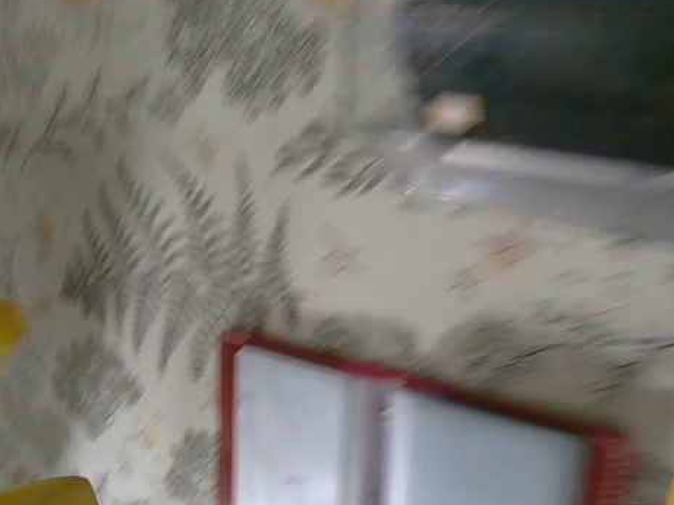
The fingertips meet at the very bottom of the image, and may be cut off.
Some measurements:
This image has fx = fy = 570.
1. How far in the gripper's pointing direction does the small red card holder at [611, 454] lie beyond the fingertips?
~6 cm
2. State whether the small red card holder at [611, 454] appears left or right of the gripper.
right
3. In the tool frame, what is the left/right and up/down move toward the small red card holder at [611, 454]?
right by 7 cm and down by 4 cm
